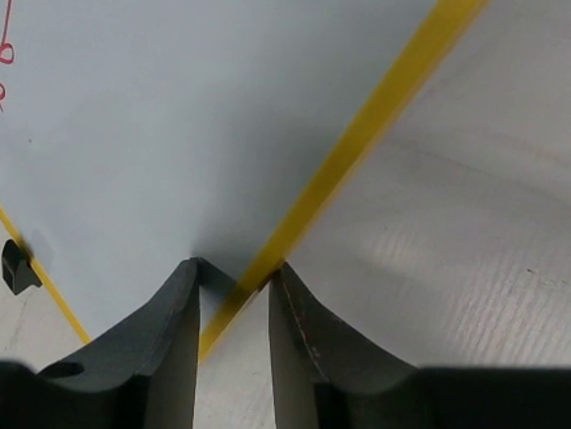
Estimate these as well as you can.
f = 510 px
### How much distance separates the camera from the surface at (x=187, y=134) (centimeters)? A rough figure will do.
15 cm

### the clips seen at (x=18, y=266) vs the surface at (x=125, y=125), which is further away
the clips seen at (x=18, y=266)

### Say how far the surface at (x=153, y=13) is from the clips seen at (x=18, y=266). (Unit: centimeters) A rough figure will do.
14 cm

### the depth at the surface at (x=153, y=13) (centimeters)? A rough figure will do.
14 cm

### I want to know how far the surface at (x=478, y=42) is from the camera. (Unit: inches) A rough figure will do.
9 in

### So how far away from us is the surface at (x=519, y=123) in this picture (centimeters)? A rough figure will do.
21 cm

